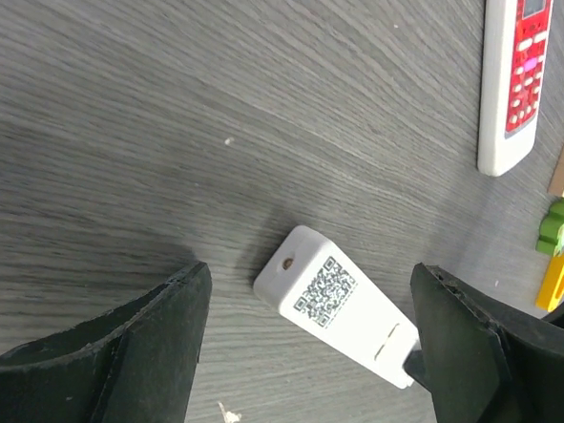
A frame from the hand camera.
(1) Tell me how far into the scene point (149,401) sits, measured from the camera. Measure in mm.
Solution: Point (149,401) sits about 95 mm away.
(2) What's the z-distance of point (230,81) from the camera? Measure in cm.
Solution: 13.9 cm, roughly.
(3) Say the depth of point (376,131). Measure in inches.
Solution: About 7.5 in.
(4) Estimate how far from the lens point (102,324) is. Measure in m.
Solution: Depth: 0.093 m.
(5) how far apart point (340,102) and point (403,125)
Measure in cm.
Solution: Best guess: 4.7 cm.
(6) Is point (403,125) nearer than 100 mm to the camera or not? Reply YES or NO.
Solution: NO
